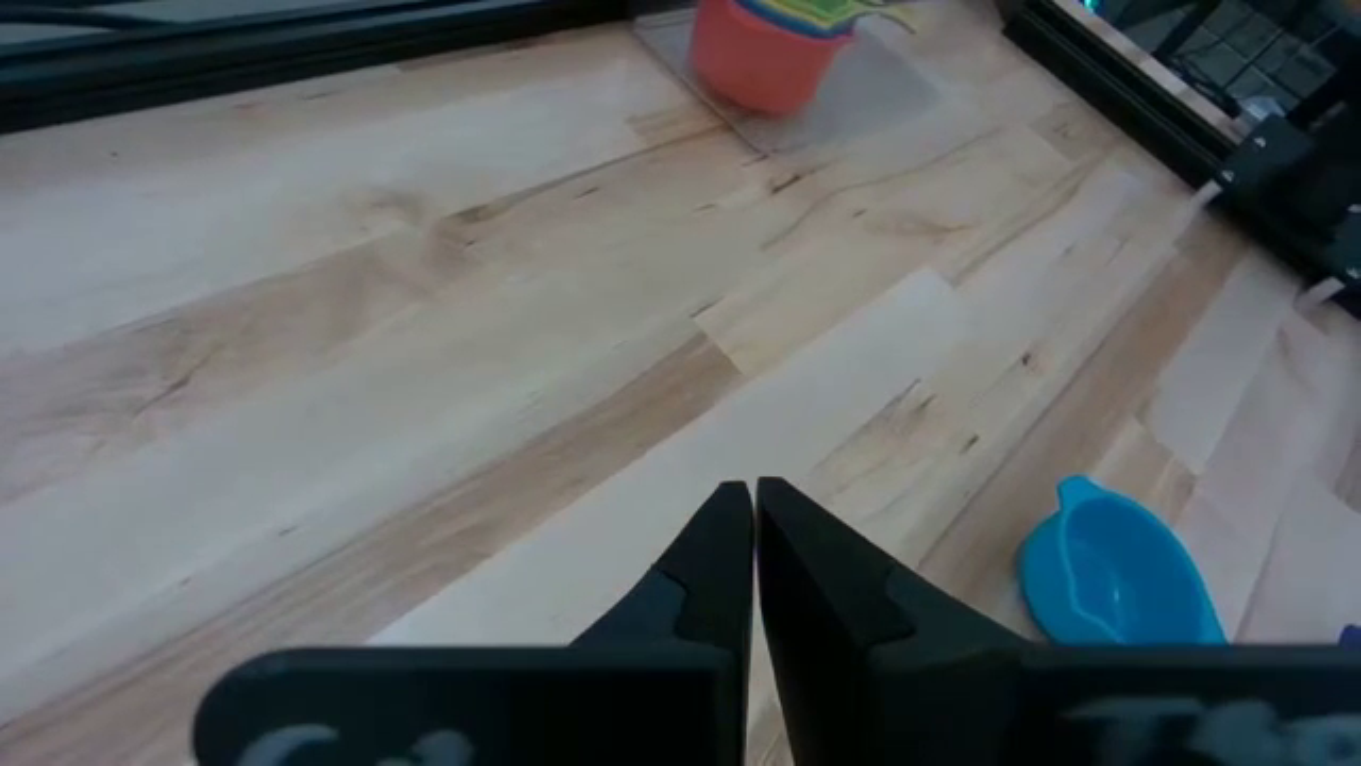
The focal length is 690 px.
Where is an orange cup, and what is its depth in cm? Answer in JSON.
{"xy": [758, 62], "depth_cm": 36.2}
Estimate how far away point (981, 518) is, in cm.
29.1
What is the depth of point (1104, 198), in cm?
48.0
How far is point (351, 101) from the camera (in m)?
0.304
